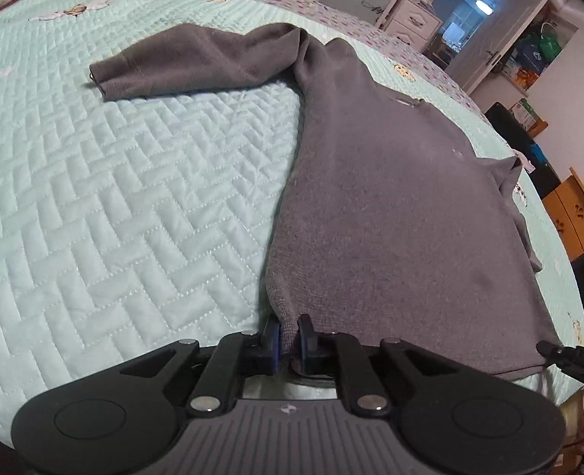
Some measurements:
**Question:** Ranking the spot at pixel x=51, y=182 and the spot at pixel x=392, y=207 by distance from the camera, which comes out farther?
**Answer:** spot at pixel x=392, y=207

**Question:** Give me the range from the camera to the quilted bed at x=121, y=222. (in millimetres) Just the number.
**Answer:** 155

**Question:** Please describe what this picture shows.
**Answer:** A grey long-sleeved garment lies spread out on a pale green quilted surface, with black gripper parts visible along the lower edge and furniture in the background.

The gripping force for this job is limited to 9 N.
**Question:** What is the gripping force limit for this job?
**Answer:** 9 N

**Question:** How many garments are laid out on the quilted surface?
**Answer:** There is one garment.

